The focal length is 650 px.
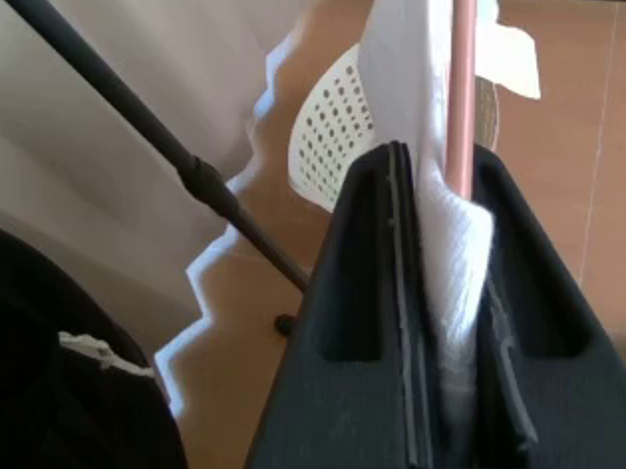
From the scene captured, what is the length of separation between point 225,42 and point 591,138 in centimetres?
82.8

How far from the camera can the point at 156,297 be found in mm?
1368

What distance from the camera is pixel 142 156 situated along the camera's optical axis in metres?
1.223

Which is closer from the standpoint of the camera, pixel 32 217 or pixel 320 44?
pixel 32 217

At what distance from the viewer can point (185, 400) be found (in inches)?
55.41

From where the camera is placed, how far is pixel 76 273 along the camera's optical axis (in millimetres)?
1136

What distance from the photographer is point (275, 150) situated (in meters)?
1.602

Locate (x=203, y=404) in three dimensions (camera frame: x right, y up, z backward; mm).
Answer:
(-221, -350, -1393)

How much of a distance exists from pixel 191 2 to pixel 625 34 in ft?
3.170

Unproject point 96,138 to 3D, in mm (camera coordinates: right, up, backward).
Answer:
(-358, 164, -1110)

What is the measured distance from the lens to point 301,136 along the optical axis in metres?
1.247

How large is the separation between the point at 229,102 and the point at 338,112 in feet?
0.962

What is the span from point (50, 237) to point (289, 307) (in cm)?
52.6

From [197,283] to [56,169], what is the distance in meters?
0.524

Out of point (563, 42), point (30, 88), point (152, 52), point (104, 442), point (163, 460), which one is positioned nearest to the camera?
point (104, 442)

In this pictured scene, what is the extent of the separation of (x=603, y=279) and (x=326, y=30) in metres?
0.950

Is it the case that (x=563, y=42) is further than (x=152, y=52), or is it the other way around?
(x=563, y=42)

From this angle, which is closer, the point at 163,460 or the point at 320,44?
the point at 163,460

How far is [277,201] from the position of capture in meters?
1.542

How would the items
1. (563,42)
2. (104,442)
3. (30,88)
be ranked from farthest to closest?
(563,42) > (30,88) > (104,442)

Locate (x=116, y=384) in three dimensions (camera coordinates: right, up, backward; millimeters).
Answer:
(-167, -128, -582)

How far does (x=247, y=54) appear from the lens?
150.6cm

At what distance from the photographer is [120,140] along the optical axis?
3.819ft
